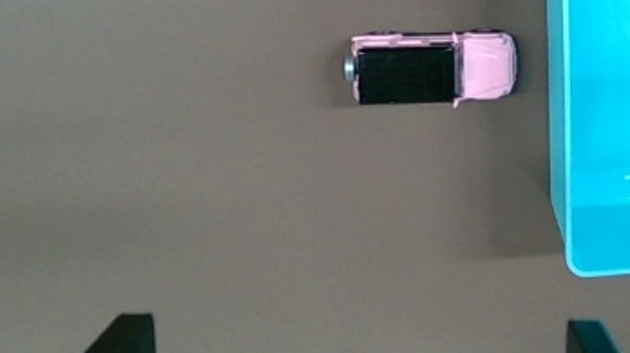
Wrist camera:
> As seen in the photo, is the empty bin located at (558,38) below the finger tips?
no
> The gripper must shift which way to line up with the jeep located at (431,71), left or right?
right
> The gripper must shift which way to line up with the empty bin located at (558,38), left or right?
right
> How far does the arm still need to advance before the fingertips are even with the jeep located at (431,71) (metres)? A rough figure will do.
0.36 metres
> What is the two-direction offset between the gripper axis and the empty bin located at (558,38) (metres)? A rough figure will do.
right: 0.11 metres, up: 0.05 metres
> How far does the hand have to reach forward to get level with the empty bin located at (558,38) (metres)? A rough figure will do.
0.33 metres
